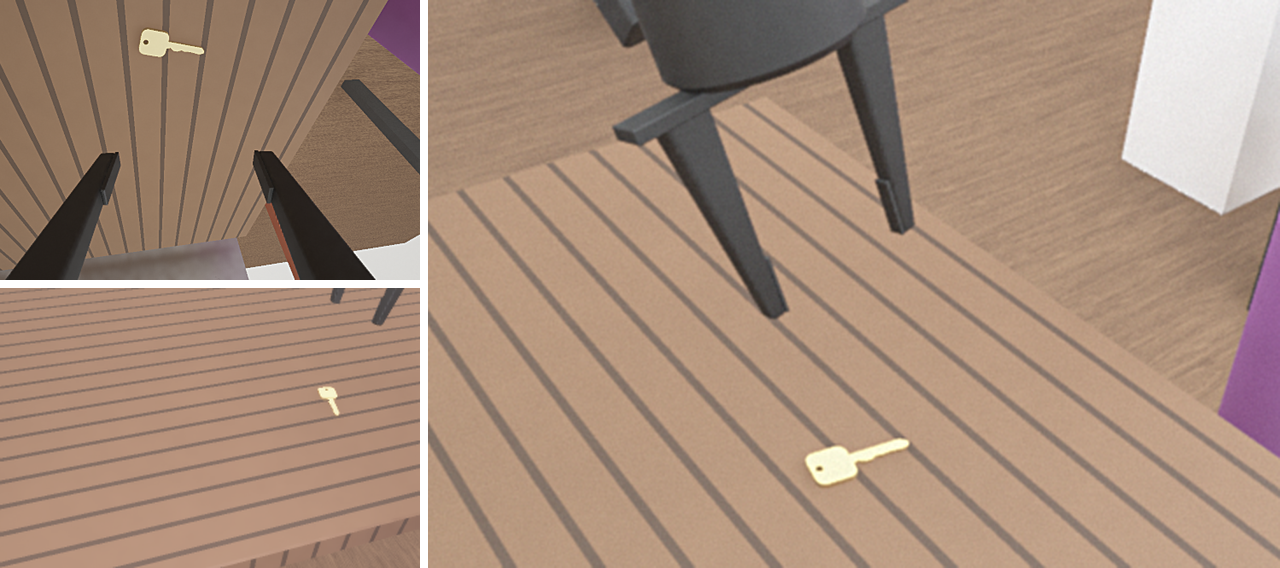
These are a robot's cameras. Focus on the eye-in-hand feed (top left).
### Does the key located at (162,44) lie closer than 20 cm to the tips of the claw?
Yes.

